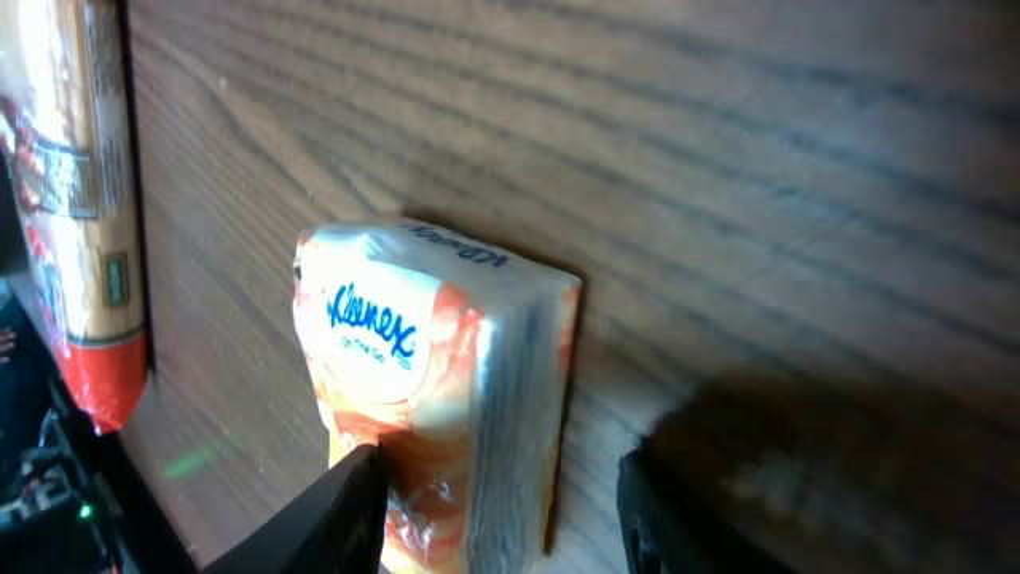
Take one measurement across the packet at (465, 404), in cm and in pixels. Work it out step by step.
Real span ≈ 4.9 cm
Opposite edges: (314, 385), (560, 417)
Span in the image = √((560 - 314)² + (417 - 385)²) = 248 px
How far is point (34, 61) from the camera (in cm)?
18.4
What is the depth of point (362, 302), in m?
0.089
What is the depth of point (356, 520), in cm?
7.8
